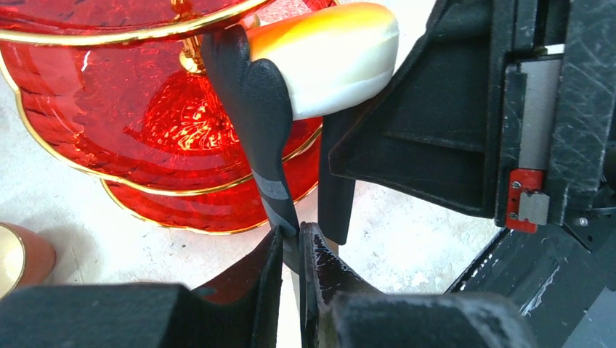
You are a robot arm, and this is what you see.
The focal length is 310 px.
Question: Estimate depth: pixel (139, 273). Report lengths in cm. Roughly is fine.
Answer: 28 cm.

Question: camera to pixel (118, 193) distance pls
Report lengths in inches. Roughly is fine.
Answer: 10 in.

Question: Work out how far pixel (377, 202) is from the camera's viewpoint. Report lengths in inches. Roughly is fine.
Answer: 13 in.

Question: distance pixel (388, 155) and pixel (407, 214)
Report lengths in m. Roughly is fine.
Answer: 0.21 m.

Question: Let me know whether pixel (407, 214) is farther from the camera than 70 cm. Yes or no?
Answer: No.

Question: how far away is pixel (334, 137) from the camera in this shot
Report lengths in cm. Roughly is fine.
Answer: 16 cm.

